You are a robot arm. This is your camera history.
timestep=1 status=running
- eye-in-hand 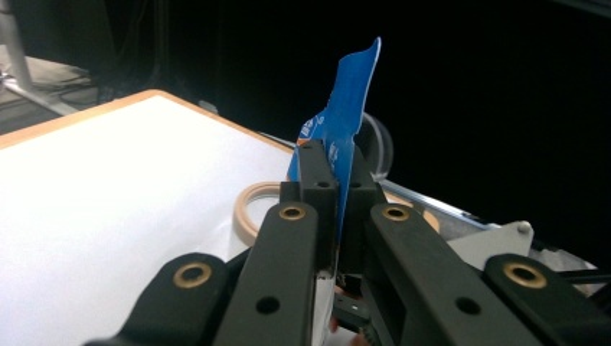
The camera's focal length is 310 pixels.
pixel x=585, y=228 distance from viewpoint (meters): 1.32
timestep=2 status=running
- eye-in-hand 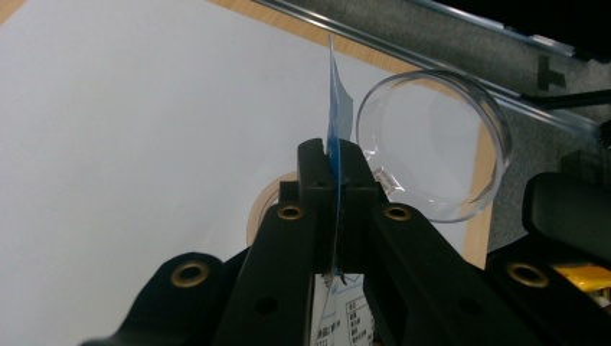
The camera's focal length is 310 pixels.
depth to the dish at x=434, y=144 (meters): 0.34
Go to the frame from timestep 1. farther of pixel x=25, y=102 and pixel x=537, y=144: pixel x=25, y=102
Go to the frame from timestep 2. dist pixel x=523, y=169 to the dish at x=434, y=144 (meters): 1.10
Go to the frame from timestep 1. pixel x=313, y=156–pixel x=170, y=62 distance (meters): 1.65
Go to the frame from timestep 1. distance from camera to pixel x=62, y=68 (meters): 1.90
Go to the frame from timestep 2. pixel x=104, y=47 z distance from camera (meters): 0.32
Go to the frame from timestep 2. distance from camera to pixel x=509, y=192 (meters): 1.14
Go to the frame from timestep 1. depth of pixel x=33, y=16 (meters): 1.52
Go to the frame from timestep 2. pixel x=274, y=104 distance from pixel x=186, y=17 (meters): 0.15
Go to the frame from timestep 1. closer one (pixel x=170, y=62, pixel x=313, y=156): pixel x=313, y=156
